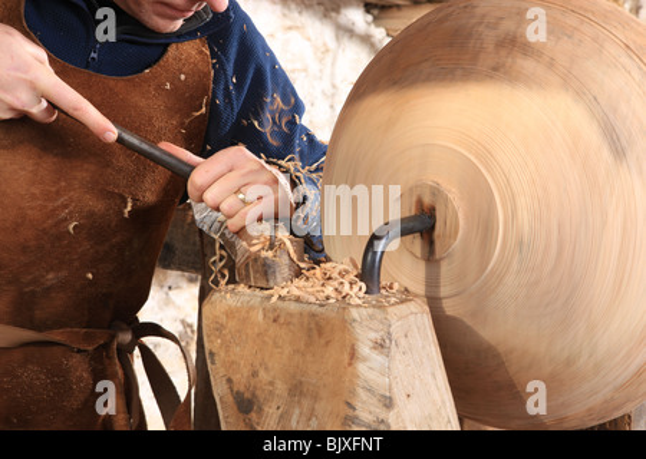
At what distance from the camera does the wooden block near (323, 365) appear in inches? Around 32.7 inches.
Checking: how far is the pile of wood shavings near (328, 286) from my camera right now in inches? It's roughly 34.3 inches from the lens.
